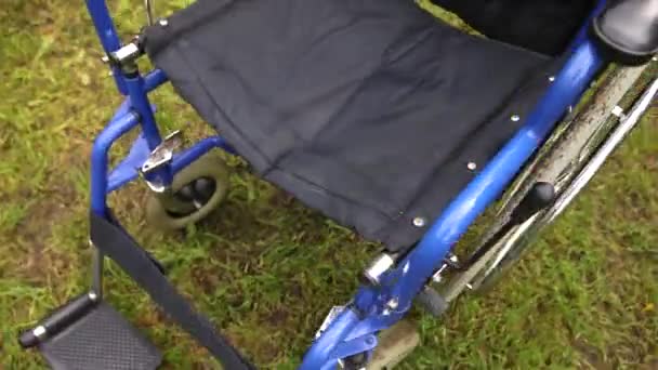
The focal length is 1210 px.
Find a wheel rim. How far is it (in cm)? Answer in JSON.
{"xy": [195, 195], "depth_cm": 198.4}
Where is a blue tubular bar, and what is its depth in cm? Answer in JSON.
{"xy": [499, 169], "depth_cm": 143.1}
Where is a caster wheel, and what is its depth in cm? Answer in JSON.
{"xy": [191, 194], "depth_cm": 197.3}
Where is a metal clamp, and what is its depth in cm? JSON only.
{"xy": [160, 160], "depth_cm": 172.7}
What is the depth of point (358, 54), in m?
1.739
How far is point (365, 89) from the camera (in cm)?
170.6
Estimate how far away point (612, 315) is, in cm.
201.4
